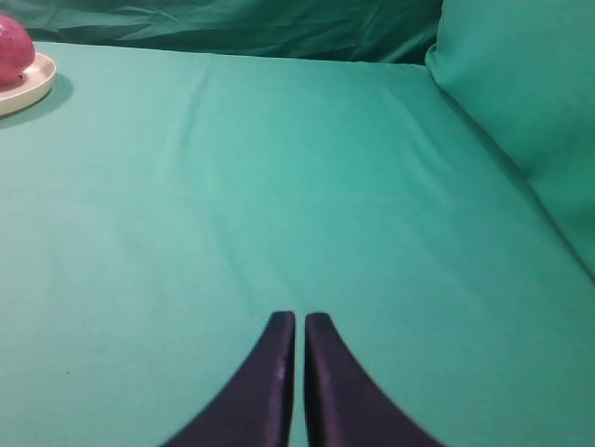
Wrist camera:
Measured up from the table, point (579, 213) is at 1in.
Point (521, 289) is 0in above the table.
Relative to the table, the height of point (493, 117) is 1in.
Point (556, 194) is 1in above the table.
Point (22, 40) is 2in above the table.
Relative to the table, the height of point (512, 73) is 3in.
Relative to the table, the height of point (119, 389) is 0in.
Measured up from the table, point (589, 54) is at 5in.
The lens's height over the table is 9in.
